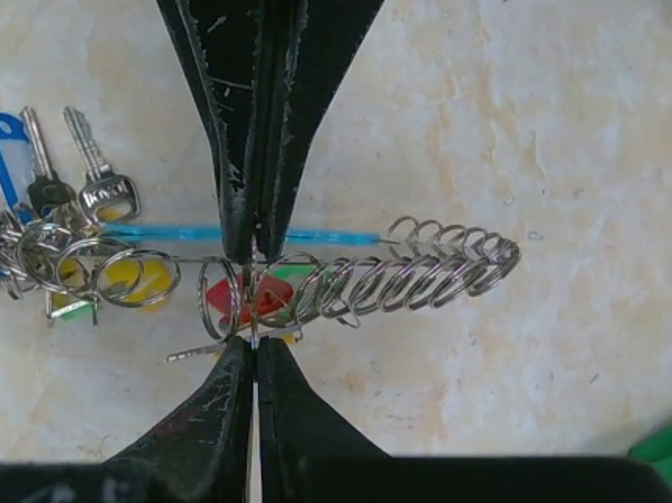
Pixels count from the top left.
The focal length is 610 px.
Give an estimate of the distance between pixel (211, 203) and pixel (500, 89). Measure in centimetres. roughly 16.8 centimeters
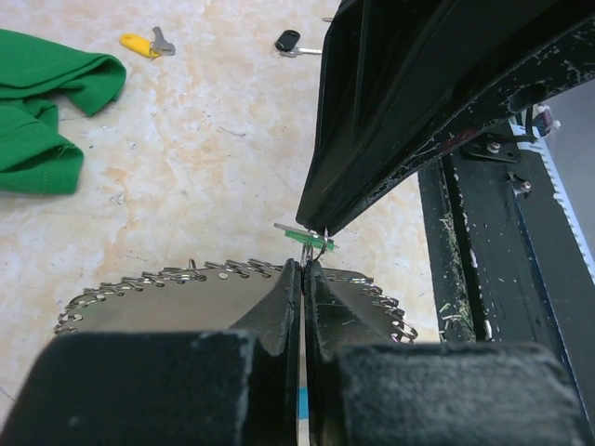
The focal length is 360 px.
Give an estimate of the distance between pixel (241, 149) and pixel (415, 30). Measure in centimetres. roughly 25.3 centimeters
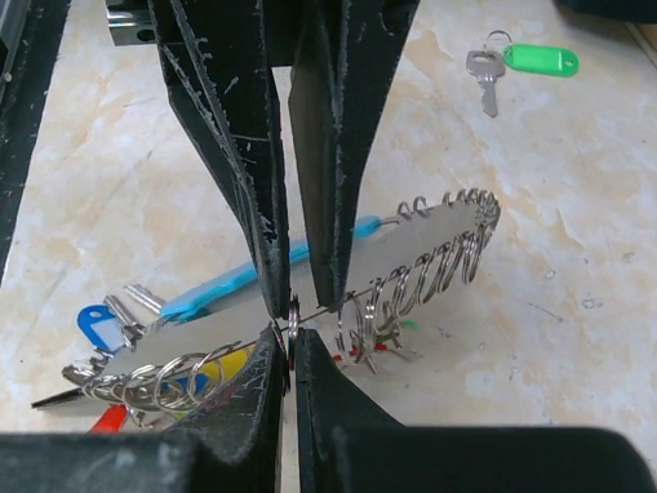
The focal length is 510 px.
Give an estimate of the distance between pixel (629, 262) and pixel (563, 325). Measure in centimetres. roughly 5.6 centimeters
